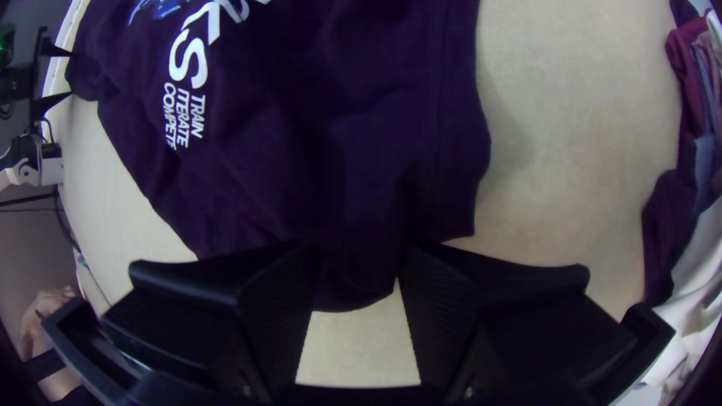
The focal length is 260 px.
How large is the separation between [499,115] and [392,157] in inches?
2.14

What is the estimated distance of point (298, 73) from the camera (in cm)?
10.2

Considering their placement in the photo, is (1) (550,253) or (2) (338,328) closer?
(1) (550,253)

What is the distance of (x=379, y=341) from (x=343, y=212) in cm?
8.3

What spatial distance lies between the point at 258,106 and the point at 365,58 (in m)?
0.048

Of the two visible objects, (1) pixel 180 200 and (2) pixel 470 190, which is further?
(1) pixel 180 200

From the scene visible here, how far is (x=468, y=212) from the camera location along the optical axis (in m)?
0.102

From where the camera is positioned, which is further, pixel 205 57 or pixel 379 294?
pixel 379 294

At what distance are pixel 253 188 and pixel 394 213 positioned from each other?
0.186 feet

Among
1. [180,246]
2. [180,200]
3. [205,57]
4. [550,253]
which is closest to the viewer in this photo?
[205,57]

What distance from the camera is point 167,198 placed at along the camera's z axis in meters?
0.124

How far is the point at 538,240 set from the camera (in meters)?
0.104

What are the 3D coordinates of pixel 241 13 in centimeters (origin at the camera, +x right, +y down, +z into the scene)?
(-5.0, -6.6, 8.4)

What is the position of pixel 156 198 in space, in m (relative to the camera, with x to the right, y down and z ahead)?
(-0.128, 0.016, 0.124)

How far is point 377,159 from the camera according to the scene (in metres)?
0.101

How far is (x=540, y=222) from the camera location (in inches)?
4.05

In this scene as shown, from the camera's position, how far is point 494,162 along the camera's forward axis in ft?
0.346

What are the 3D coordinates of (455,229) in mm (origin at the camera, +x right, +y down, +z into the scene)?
(40, 24, 103)

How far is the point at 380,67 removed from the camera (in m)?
0.101

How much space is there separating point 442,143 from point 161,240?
204 mm

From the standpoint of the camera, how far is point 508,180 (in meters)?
0.105

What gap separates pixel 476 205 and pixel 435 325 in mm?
62

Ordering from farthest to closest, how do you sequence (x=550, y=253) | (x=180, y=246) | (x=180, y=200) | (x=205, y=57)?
(x=180, y=246), (x=180, y=200), (x=550, y=253), (x=205, y=57)
